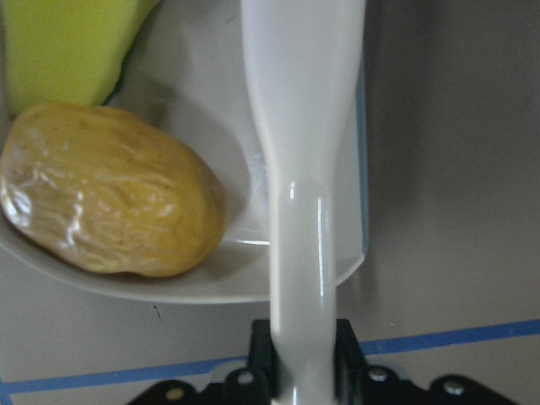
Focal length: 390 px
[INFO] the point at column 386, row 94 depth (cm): 19
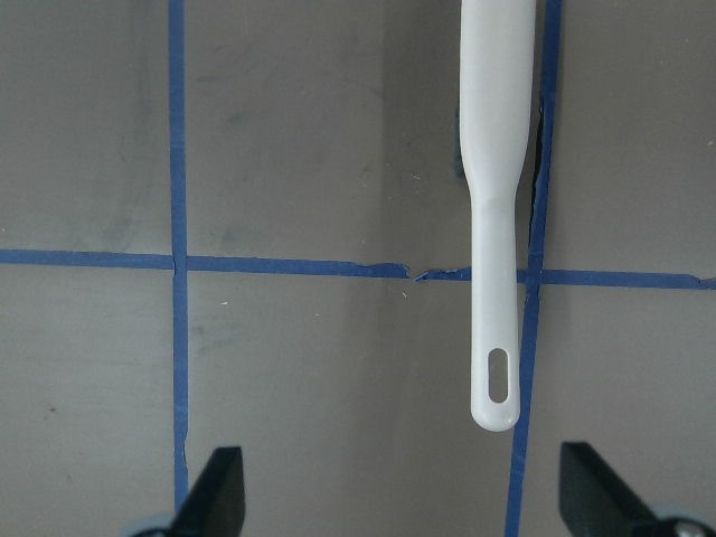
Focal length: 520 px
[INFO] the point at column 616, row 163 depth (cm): 33
